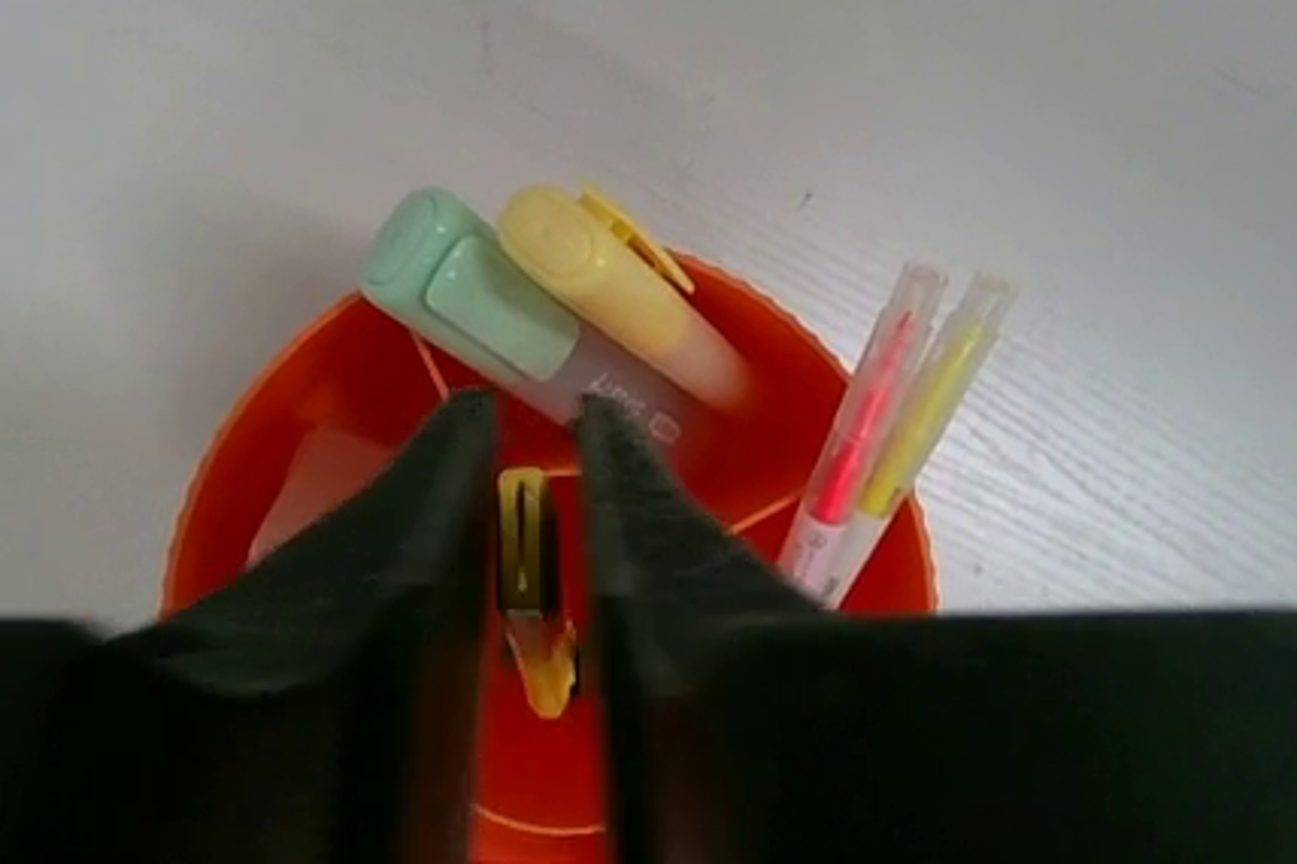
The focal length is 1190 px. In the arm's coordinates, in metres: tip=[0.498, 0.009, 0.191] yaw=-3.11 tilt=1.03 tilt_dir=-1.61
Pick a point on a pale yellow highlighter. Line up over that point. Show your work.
Pale yellow highlighter: pixel (586, 253)
Spot straight below the gripper: (488, 432)
Gap right in the picture ≈ 0.011 m
Gap up in the picture ≈ 0.026 m
Picture right, in the arm's axes = (cos(yaw), sin(yaw)) = (cos(-3.11), sin(-3.11)) = (-1.000, -0.032)
Picture up, in the arm's axes = (-sin(yaw), cos(yaw)) = (0.032, -1.000)
Move = gap right × picture right + gap up × picture up = 0.011 × (-1.000, -0.032) + 0.026 × (0.032, -1.000) = (-0.010, -0.026) m
Target = tip + move = (0.498, 0.009) + (-0.010, -0.026) = (0.488, -0.017) m
Length of the move = √((-0.010)² + (-0.026)²) = 0.028 m
Lined up before moving (within 0.02 m)? 0.028 ≥ 0.02, so no
